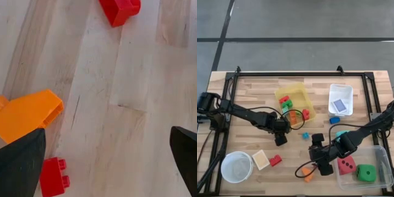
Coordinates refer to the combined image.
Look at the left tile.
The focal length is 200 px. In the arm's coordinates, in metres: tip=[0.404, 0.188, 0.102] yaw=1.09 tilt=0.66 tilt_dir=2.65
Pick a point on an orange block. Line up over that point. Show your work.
Orange block: pixel (24, 115)
Where the gripper would land: (102, 152)
Error right in the picture ≈ -0.076 m
Error up in the picture ≈ 0.030 m
Picture right, in the arm's axes = (cos(yaw), sin(yaw)) = (cos(1.09), sin(1.09)) = (0.462, 0.887)
Picture up, in the arm's axes = (-sin(yaw), cos(yaw)) = (-0.887, 0.462)
Move = error right * picture right + error up * picture up = -0.076 * (0.462, 0.887) + 0.030 * (-0.887, 0.462) = (-0.062, -0.054) m
Goal = tip + move = (0.404, 0.188) + (-0.062, -0.054) = (0.342, 0.134) m
Distance to move = sqrt((-0.062)^2 + (-0.054)^2) = 0.082 m
Lined up before moving (within 0.02 m)? 0.082 >= 0.02, so no
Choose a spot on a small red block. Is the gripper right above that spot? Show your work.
Small red block: pixel (52, 178)
Where the gripper would land: (102, 152)
Error right in the picture ≈ -0.047 m
Error up in the picture ≈ -0.025 m
Picture right, in the arm's axes = (cos(yaw), sin(yaw)) = (cos(1.09), sin(1.09)) = (0.462, 0.887)
Picture up, in the arm's axes = (-sin(yaw), cos(yaw)) = (-0.887, 0.462)
Move = error right * picture right + error up * picture up = -0.047 * (0.462, 0.887) + (-0.025) * (-0.887, 0.462) = (0.000, -0.053) m
Goal = tip + move = (0.404, 0.188) + (0.000, -0.053) = (0.404, 0.135) m
Distance to move = sqrt(0.000^2 + (-0.053)^2) = 0.053 m
Lined up (within 0.02 m)? 0.053 >= 0.02, so no
